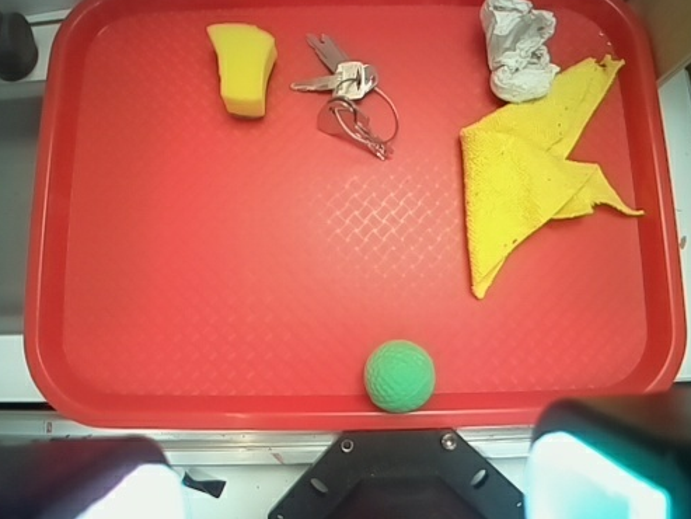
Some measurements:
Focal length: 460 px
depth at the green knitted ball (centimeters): 25
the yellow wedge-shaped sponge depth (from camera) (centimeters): 30
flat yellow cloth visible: Yes.
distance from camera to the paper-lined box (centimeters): No paper-lined box in this image.
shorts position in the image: Not in frame.
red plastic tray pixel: (x=89, y=190)
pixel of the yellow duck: Not visible.
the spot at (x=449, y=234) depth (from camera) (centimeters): 30
